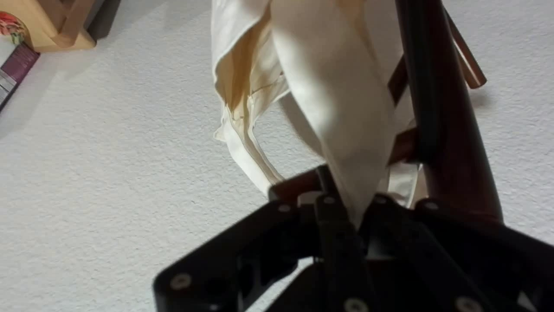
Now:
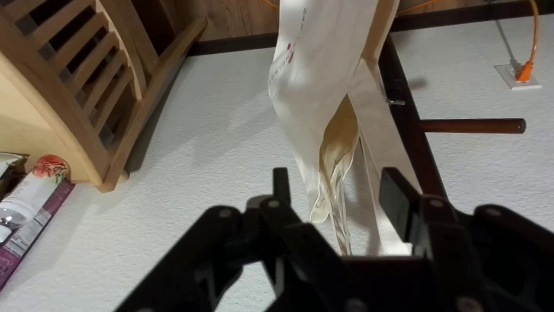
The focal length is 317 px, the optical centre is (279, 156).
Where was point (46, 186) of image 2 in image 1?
[3, 46]
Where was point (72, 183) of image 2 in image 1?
[36, 52]
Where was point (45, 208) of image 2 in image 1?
[6, 72]
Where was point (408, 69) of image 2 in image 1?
out of view
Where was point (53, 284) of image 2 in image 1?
[25, 143]
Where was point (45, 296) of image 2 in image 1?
[18, 152]
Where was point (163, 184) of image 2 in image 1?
[133, 49]
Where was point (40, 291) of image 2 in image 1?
[12, 149]
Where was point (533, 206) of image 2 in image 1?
[533, 47]
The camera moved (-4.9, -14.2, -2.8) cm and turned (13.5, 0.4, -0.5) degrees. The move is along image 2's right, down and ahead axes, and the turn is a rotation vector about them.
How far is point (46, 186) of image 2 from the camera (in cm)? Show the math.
Match in image 1: (3, 46)
Lens distortion: small
Corrected for the turn = (3, 46) rotated by (-13.5, -0.4, 0.5) degrees = (14, 122)
Shift in y = 122 - 186 = -64 px
Pixels from centre = 122 - 156 = -34 px
Depth = (focal length * move down - pixels from centre * move ahead) / shift = (317 * (-14.2) - (-34) * (-2.8)) / (-64) = (-4501.4 - 95.2) / (-64) = -4596.6 / (-64) = 71.8 cm
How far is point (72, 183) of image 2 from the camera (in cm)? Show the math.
Match in image 1: (36, 52)
Lens distortion: small
Corrected for the turn = (36, 52) rotated by (-13.5, -0.4, 0.5) degrees = (45, 128)
Shift in y = 128 - 183 = -55 px
Pixels from centre = 128 - 156 = -28 px
Depth = (focal length * move down - pixels from centre * move ahead) / shift = (317 * (-14.2) - (-28) * (-2.8)) / (-55) = (-4501.4 - 78.4) / (-55) = -4579.8 / (-55) = 83.3 cm
